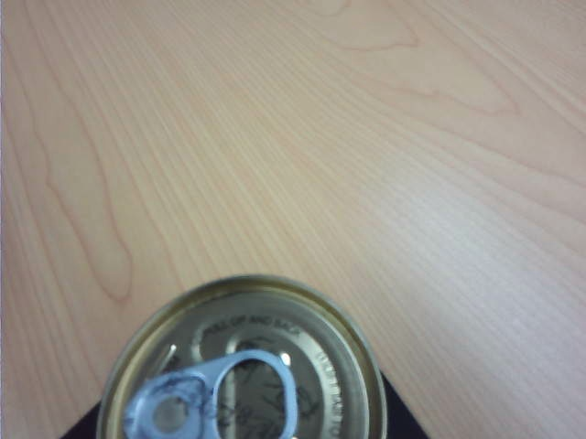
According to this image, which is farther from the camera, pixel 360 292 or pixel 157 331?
pixel 360 292

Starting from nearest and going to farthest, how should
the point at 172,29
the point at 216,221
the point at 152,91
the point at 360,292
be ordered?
the point at 360,292 → the point at 216,221 → the point at 152,91 → the point at 172,29

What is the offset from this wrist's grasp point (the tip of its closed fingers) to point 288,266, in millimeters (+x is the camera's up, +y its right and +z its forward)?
(16, 5, 85)

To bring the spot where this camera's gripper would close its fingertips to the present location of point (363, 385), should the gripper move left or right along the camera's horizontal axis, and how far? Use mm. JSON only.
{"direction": "right", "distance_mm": 22}

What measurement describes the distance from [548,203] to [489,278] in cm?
4.8

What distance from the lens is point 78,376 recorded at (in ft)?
0.54

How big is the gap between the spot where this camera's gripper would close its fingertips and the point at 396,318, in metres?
0.08

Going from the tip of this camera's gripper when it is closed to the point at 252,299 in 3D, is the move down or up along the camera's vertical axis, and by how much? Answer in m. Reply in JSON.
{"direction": "up", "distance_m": 0.018}

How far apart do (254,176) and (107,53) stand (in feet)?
0.50

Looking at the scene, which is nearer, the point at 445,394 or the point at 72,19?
the point at 445,394

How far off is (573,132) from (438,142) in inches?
2.58

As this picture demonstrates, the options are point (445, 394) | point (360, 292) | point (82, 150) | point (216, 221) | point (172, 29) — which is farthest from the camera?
point (172, 29)

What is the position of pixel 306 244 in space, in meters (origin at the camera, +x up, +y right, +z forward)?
(-0.012, 0.004, 0.186)

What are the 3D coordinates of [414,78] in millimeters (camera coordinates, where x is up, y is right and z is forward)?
(79, 66, 237)

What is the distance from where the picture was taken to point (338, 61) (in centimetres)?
25.1

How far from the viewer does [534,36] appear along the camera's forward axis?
0.811 feet

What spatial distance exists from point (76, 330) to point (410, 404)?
0.444ft

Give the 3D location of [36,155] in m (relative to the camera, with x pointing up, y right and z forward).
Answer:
(0.035, -0.145, 0.231)

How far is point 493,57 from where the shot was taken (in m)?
0.24

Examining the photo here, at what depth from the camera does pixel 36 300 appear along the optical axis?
182mm

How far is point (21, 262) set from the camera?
0.635 ft

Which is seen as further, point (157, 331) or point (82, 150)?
point (82, 150)

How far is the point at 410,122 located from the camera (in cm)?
22.0

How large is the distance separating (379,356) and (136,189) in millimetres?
141

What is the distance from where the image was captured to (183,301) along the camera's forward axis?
9.7 cm

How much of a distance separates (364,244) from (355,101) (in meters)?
0.09

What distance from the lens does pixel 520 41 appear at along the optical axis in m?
0.25
